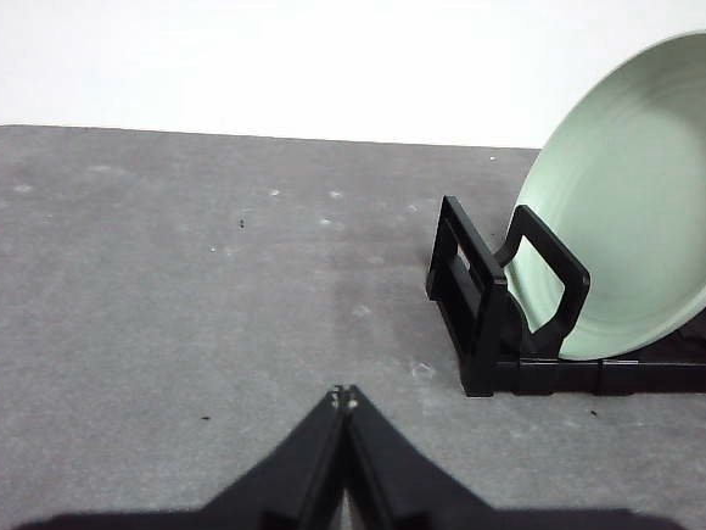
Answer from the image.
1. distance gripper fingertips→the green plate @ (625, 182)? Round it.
0.30 m
